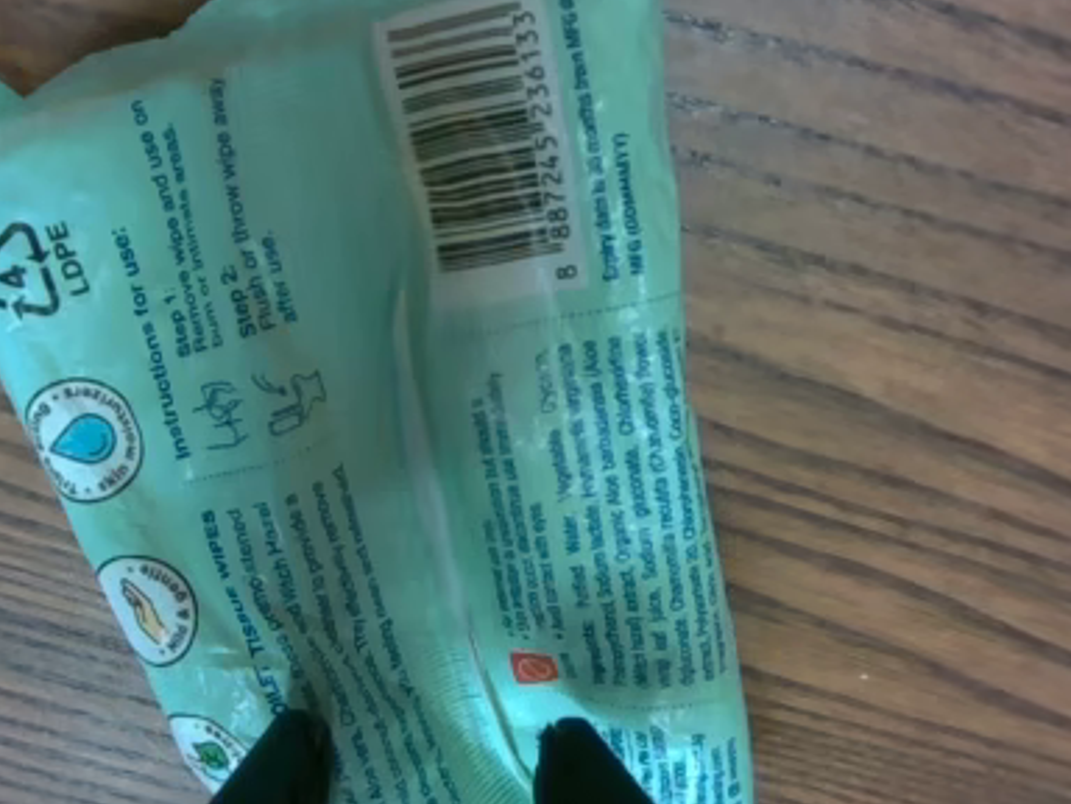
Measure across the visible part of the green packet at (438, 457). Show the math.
Real size ≈ 6.4 cm
Edge pixels: (68, 508), (693, 422)
Apparent size = √((693 - 68)² + (508 - 422)²) = 631 px
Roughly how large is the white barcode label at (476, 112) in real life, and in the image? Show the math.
Real size ≈ 2.8 cm
Edge pixels: (456, 2), (512, 298)
Apparent size = √((512 - 456)² + (298 - 2)²) = 301 px
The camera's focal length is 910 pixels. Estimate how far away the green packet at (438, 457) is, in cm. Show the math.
Distance = focal length · real size / apparent size = 910 · 6.4 / 631 = 9.2 cm
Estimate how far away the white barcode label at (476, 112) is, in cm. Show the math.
Distance = focal length · real size / apparent size = 910 · 2.8 / 301 = 8.5 cm
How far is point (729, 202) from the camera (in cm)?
11.1
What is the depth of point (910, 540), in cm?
12.5
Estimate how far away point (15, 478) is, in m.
0.120
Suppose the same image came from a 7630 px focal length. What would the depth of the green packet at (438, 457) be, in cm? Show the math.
Distance = focal length · real size / apparent size = 7630 · 6.4 / 631 = 77.4 cm
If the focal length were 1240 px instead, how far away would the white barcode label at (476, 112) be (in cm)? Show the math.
Distance = focal length · real size / apparent size = 1240 · 2.8 / 301 = 11.5 cm
